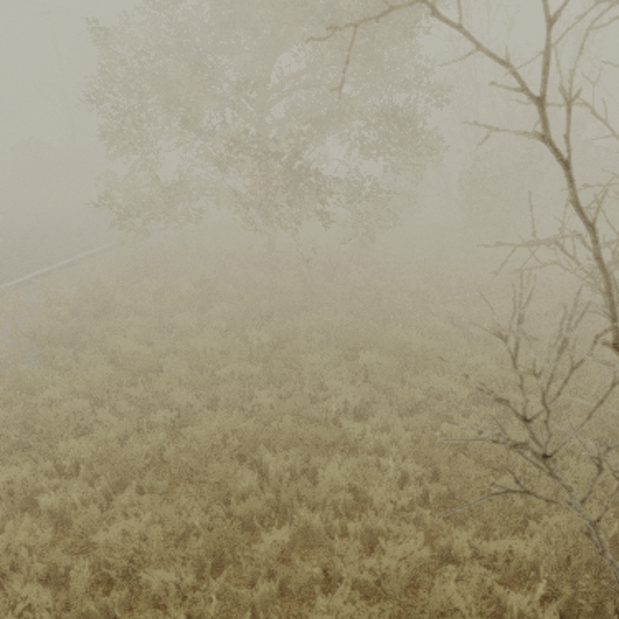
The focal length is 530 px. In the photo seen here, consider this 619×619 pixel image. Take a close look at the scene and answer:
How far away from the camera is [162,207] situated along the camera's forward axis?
54.7 feet

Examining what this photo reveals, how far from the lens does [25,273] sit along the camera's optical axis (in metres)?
15.6

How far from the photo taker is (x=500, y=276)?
16386mm

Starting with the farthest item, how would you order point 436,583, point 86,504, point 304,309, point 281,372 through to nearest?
point 304,309
point 281,372
point 86,504
point 436,583

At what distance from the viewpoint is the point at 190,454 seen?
645cm

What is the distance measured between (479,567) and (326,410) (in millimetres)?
3594

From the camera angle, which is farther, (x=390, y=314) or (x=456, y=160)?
(x=456, y=160)

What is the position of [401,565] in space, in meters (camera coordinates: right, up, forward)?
(0.85, -2.35, 4.57)

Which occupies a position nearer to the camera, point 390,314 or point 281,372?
point 281,372

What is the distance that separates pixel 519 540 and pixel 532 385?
426 cm

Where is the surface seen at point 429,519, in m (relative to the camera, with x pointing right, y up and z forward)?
(1.37, -2.39, 5.72)

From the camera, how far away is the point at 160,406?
8.19 metres

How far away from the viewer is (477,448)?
23.1ft

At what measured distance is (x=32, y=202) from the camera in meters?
32.2

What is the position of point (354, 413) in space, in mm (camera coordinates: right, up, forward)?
(733, -1714, 8398)

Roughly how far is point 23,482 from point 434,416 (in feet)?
18.2

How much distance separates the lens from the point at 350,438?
750 cm

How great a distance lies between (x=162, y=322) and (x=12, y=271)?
6833 millimetres

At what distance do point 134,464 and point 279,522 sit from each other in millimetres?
2002

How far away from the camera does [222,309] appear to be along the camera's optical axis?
12096mm

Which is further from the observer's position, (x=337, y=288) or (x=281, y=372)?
(x=337, y=288)

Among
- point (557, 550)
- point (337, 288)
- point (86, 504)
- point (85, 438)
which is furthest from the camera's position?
point (337, 288)
